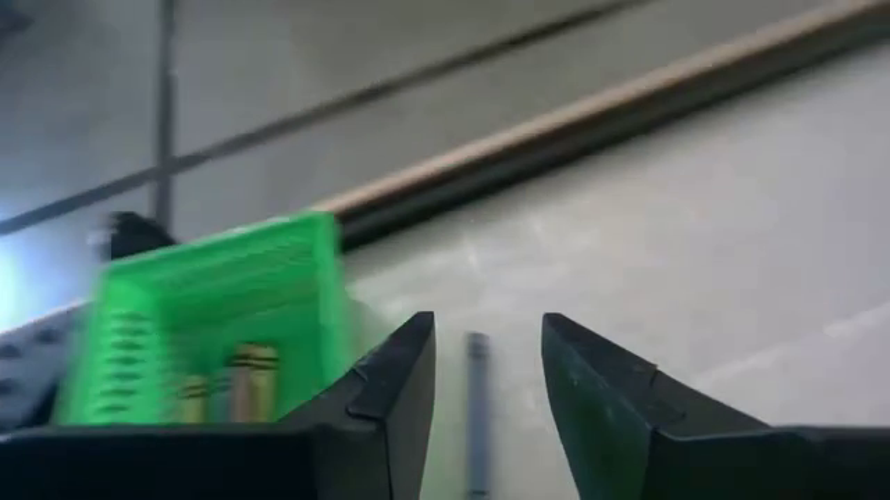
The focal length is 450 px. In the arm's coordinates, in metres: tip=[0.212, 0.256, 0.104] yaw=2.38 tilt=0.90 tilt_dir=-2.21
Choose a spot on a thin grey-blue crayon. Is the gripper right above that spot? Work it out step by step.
Thin grey-blue crayon: at (477, 396)
Where the gripper would land: (509, 419)
Offset right in the image ≈ -0.014 m
Offset up in the image ≈ 0.010 m
Image right, in the arm's axes = (cos(yaw), sin(yaw)) = (cos(2.38), sin(2.38)) = (-0.724, 0.690)
Image up, in the arm's axes = (-sin(yaw), cos(yaw)) = (-0.690, -0.724)
Move = offset right · image right + offset up · image up = -0.014 · (-0.724, 0.690) + 0.010 · (-0.690, -0.724) = (0.003, -0.017) m
Target = tip + move = (0.212, 0.256) + (0.003, -0.017) = (0.215, 0.239) m
Length of the move = √(0.003² + (-0.017)²) = 0.017 m
Lined up (within 0.02 m)? 0.017 < 0.02, so yes
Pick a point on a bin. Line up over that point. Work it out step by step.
Bin: at (209, 334)
Where the gripper would land: (509, 419)
Offset right in the image ≈ -0.158 m
Offset up in the image ≈ 0.047 m
Image right, in the arm's axes = (cos(yaw), sin(yaw)) = (cos(2.38), sin(2.38)) = (-0.724, 0.690)
Image up, in the arm's axes = (-sin(yaw), cos(yaw)) = (-0.690, -0.724)
Move = offset right · image right + offset up · image up = -0.158 · (-0.724, 0.690) + 0.047 · (-0.690, -0.724) = (0.082, -0.143) m
Target = tip + move = (0.212, 0.256) + (0.082, -0.143) = (0.294, 0.113) m
Length of the move = √(0.082² + (-0.143)²) = 0.165 m
Lined up before the move (within 0.02 m)? 0.165 ≥ 0.02, so no
